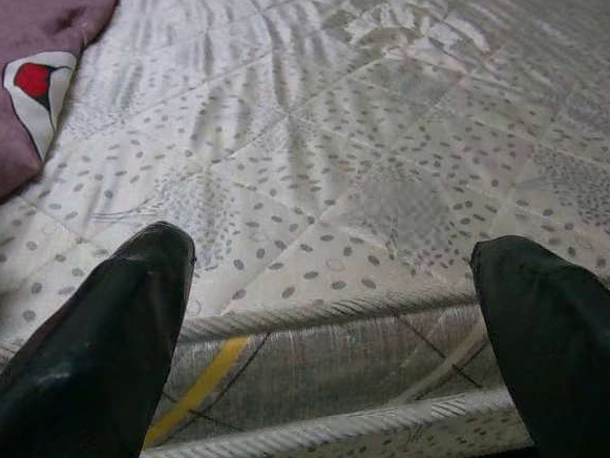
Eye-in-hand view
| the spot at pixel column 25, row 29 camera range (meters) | 0.421 |
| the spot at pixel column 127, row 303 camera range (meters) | 0.065 |
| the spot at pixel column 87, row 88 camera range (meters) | 0.391 |
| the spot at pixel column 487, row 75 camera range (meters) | 0.479 |
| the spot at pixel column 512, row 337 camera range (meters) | 0.085 |
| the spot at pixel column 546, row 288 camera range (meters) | 0.074 |
